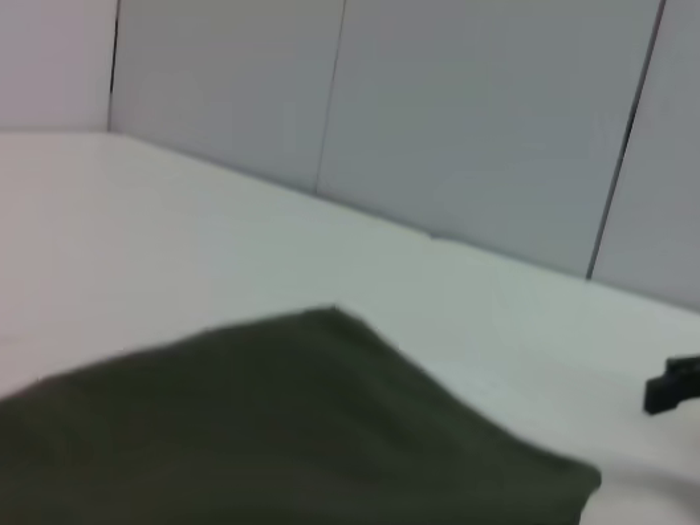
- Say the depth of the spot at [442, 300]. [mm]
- Close to 738 millimeters.
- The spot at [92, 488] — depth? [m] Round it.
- It's about 0.36 meters away.
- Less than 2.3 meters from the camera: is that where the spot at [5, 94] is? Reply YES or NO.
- YES
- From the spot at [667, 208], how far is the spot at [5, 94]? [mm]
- Approximately 833 millimeters.
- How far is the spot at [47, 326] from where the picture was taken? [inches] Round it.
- Looks like 21 inches.
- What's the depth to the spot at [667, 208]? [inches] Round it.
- Looks like 34 inches.
